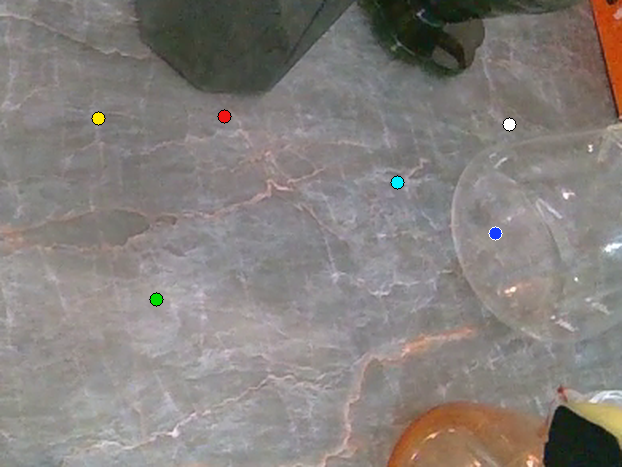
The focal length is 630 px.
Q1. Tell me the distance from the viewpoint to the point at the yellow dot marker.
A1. 26.1 centimeters

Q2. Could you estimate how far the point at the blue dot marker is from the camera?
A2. 38.1 centimeters

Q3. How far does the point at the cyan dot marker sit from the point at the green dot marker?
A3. 15.8 centimeters

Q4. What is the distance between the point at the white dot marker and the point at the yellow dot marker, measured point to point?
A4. 27.6 centimeters

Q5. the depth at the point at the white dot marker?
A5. 42.6 centimeters

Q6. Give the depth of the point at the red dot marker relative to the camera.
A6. 29.9 centimeters

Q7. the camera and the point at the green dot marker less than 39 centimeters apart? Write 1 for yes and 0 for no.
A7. 1

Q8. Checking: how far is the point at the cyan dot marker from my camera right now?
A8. 35.2 centimeters

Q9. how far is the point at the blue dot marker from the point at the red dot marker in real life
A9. 17.8 centimeters

